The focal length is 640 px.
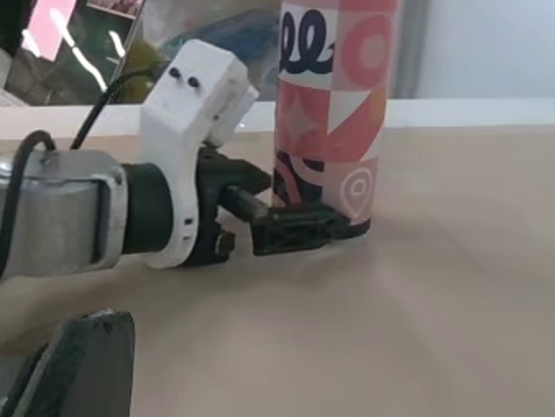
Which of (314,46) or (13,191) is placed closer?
(13,191)

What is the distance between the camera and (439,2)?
3.666 ft

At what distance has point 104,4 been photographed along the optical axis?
3.863ft

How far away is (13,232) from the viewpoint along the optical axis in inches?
11.64

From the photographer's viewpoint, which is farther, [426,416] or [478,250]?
[478,250]

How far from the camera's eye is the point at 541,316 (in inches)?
13.13

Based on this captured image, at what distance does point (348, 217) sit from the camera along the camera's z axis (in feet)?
1.330

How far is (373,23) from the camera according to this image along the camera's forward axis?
1.210 feet

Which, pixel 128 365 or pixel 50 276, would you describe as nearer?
pixel 128 365

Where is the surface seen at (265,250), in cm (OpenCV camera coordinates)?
(-0.7, 2.4, 37.0)

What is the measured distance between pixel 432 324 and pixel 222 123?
0.514ft

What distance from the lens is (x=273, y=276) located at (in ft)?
1.186

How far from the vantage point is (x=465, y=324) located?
324 mm

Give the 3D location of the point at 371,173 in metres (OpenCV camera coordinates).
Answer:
(0.060, -0.022, 0.408)

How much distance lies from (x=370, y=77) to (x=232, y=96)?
0.084 meters

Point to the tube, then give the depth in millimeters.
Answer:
(335, 92), 378 millimeters

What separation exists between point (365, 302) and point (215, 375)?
0.099 m

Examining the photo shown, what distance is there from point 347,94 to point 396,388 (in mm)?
179
